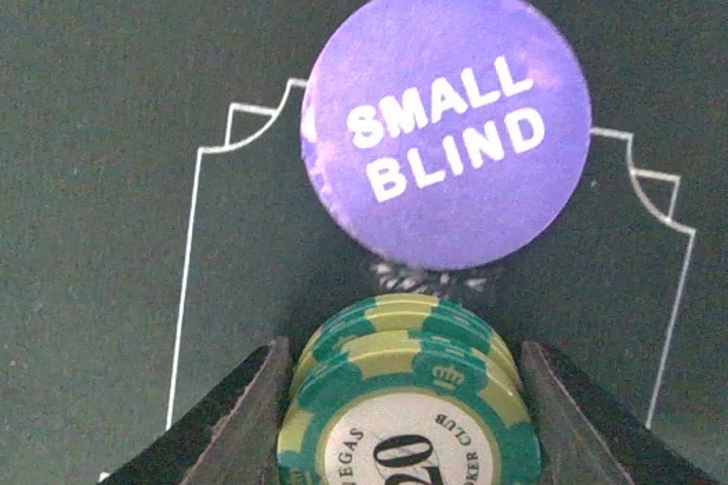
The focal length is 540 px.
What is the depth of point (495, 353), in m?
0.084
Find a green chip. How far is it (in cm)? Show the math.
Pixel: (406, 423)
Edges: (283, 422), (529, 422)
Apparent size = 529 − 283 = 246 px
Real size ≈ 3.6 cm
Depth = focal length × real size / apparent size = 540 × 3.6 / 246 = 7.9 cm
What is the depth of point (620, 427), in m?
0.061
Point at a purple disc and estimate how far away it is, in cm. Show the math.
Pixel: (446, 105)
Edges: (301, 124), (590, 124)
Apparent size = 590 − 301 = 289 px
Real size ≈ 4.7 cm
Depth = focal length × real size / apparent size = 540 × 4.7 / 289 = 8.8 cm
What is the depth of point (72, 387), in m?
0.100
